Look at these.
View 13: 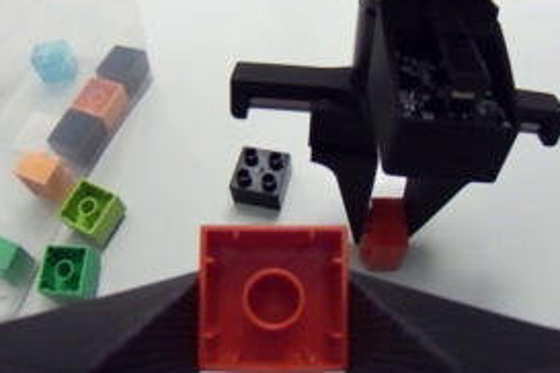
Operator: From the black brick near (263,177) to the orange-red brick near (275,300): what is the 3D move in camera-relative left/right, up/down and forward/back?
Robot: 6 mm right, 19 mm down, 185 mm back
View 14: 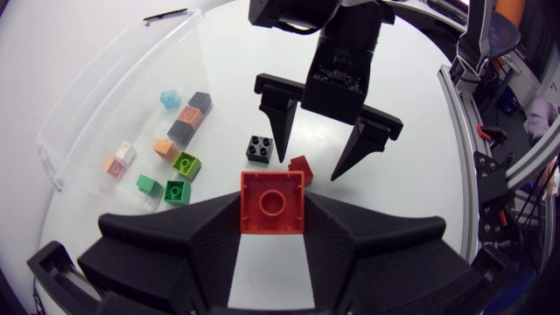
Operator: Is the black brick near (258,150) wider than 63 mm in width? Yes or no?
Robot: no
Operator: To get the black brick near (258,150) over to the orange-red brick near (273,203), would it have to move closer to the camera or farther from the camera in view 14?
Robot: closer
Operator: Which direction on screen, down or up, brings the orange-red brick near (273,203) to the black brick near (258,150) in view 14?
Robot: up
